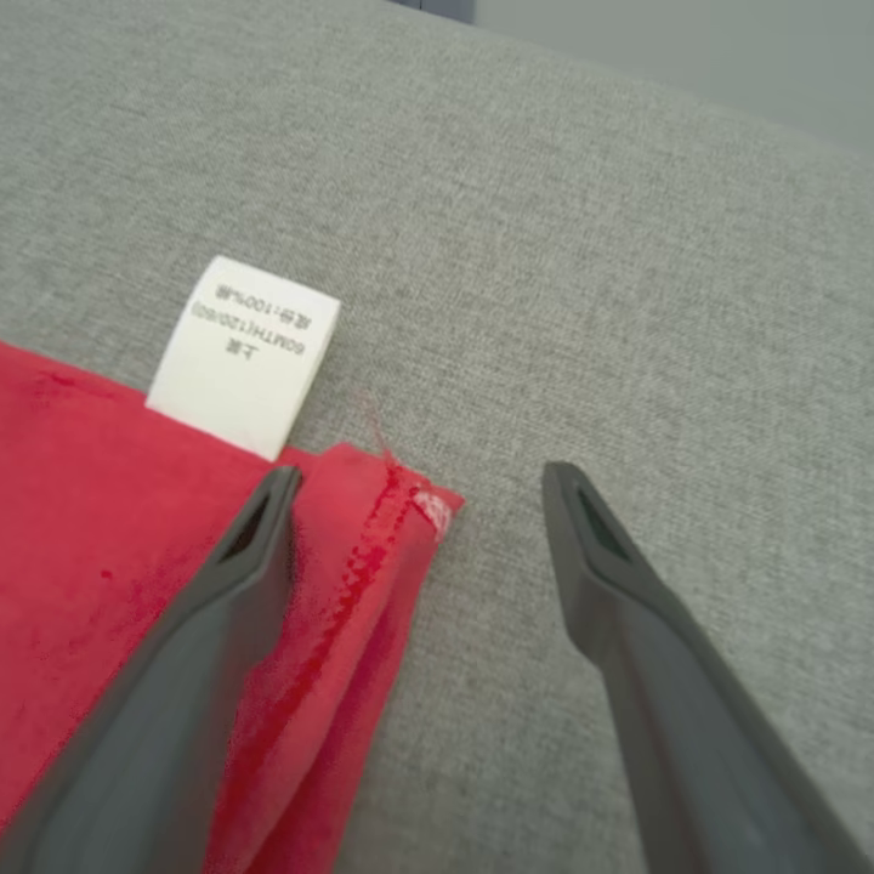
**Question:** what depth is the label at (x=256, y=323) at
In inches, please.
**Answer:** Close to 4.5 in.

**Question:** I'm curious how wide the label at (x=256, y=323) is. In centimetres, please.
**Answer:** Somewhere near 2.8 cm.

